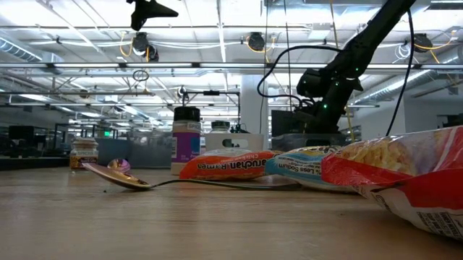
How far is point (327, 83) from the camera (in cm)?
61.0
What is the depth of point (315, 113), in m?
0.593
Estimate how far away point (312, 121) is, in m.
0.520
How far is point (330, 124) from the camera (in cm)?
56.5
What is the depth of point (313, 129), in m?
0.572
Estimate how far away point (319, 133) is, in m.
0.558
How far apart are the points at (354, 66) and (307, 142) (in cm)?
20.8
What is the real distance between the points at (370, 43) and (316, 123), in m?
0.216
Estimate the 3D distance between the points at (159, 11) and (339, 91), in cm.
45.2
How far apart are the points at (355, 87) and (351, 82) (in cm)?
1.7
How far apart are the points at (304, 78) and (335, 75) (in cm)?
7.6
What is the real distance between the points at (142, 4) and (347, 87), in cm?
50.4
